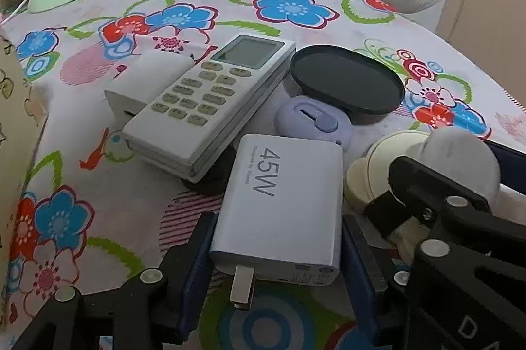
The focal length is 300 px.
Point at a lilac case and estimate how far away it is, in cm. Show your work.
Position in the image: (314, 122)
Endpoints: (277, 111), (353, 131)
Apparent size = √((353 - 277)² + (131 - 111)²) = 79 px
True size ≈ 4.4 cm
Distance from the camera = focal length × true size / apparent size = 300 × 4.4 / 79 = 16.7 cm
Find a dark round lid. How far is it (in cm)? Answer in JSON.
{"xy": [345, 85], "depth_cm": 17.4}
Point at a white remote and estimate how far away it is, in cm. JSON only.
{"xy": [214, 100], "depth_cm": 14.4}
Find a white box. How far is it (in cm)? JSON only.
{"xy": [146, 85], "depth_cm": 15.5}
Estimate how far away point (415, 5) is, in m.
0.589
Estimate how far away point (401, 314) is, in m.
0.062
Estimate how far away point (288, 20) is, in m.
0.257
